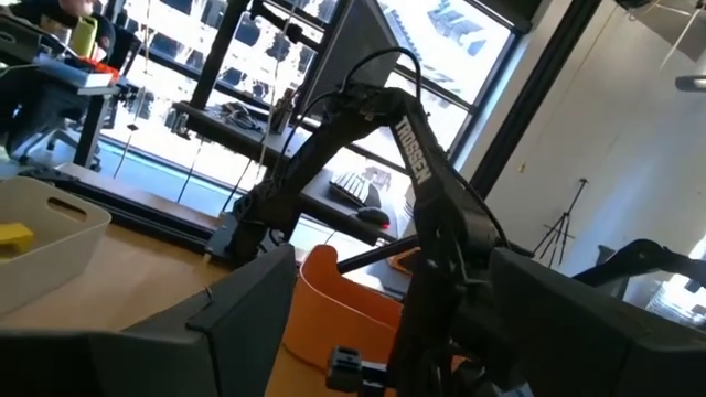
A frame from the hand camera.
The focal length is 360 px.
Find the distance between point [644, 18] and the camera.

2.70 m

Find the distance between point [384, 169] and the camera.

3.45 m

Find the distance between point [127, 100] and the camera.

2.14 m

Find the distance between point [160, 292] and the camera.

0.52 m

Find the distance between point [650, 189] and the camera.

3.12 m

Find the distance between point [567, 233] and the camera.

3.23 m

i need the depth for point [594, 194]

3.13 m

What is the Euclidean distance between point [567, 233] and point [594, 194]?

0.41 m

